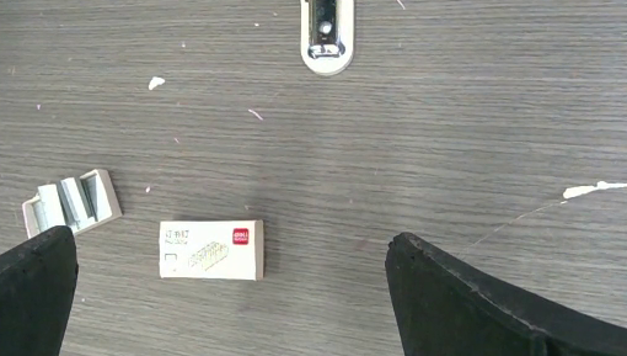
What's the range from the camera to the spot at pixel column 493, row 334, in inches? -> 3.7 inches
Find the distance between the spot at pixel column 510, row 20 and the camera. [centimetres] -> 27.4 centimetres
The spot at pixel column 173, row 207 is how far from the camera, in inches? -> 11.7 inches
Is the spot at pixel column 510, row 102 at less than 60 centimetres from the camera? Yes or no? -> yes
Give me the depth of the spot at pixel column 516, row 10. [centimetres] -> 27.4 centimetres
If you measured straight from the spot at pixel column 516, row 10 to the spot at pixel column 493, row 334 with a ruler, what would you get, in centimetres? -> 22.2 centimetres
